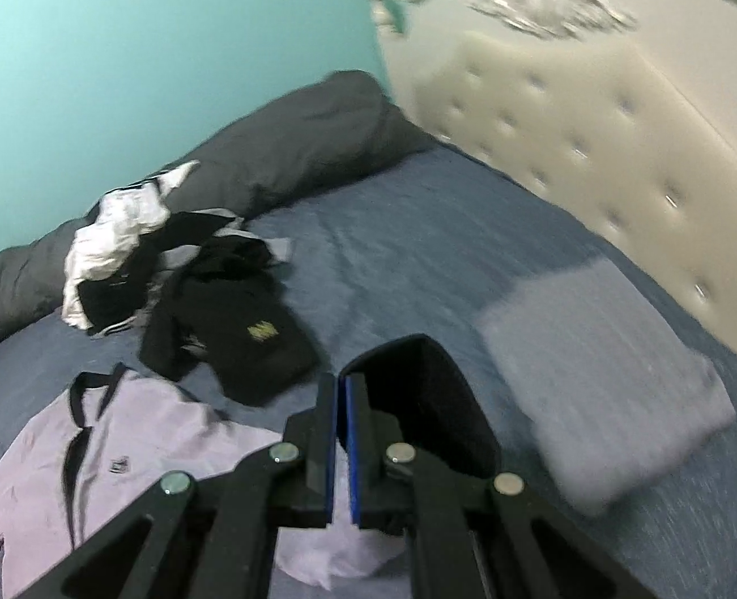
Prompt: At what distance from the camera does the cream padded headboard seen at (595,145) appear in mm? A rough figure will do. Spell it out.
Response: four hundred forty-three millimetres

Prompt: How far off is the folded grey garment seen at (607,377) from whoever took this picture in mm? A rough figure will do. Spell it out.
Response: three hundred four millimetres

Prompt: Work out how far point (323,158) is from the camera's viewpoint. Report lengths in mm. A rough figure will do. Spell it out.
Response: eight hundred twenty millimetres

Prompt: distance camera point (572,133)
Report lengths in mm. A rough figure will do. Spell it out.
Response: four hundred seventy-eight millimetres

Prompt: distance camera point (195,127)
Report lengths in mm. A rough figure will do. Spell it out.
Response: nine hundred forty-six millimetres

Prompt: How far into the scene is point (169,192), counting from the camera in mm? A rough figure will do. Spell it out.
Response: eight hundred sixteen millimetres

